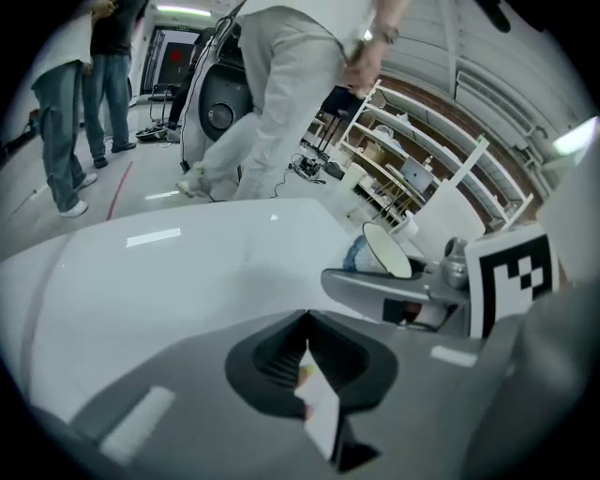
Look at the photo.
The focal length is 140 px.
How far off is the spot at (364, 145) from whoever took this picture?
A) 2.50 meters
B) 10.91 meters
C) 22.79 meters
D) 5.22 meters
A)
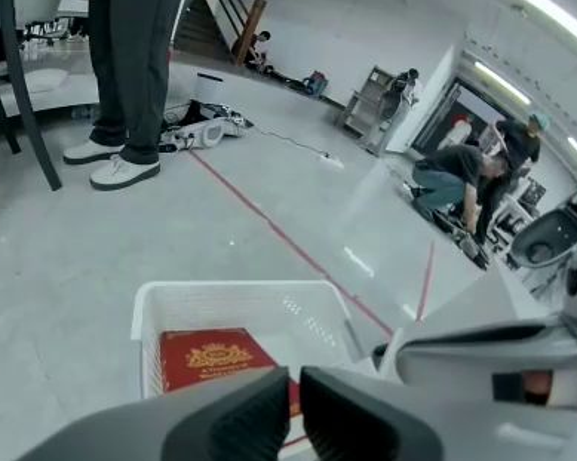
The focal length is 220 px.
How far off is the book at (214, 355) from whoever took this picture?
A) 0.48 meters
B) 0.32 meters
B)
